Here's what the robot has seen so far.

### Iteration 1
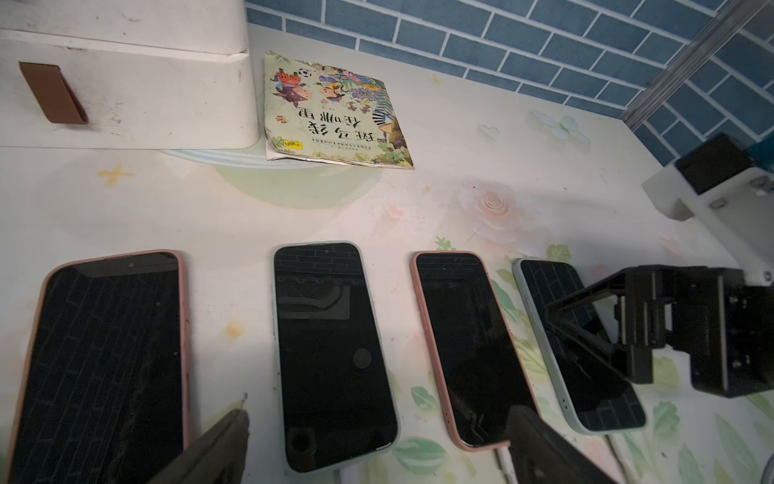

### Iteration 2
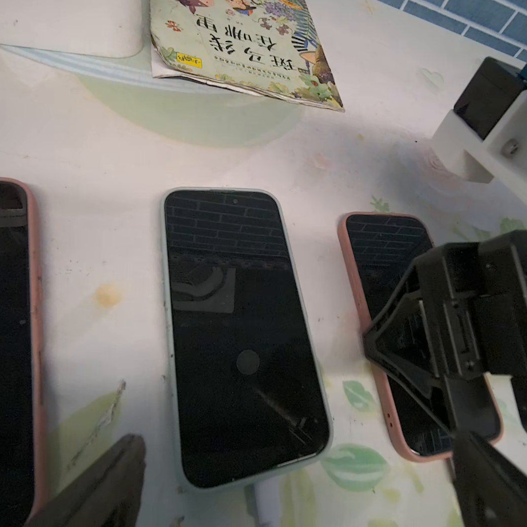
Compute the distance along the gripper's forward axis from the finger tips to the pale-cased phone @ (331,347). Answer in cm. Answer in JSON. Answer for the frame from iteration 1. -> {"result_cm": 8.1}
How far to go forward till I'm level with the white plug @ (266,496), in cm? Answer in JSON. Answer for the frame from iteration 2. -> {"result_cm": 2.3}
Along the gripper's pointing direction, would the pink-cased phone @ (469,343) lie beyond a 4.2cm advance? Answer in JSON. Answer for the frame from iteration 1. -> {"result": true}
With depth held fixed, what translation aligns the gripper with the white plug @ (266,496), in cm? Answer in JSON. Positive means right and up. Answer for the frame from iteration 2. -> {"right_cm": -1.4, "up_cm": -7.0}
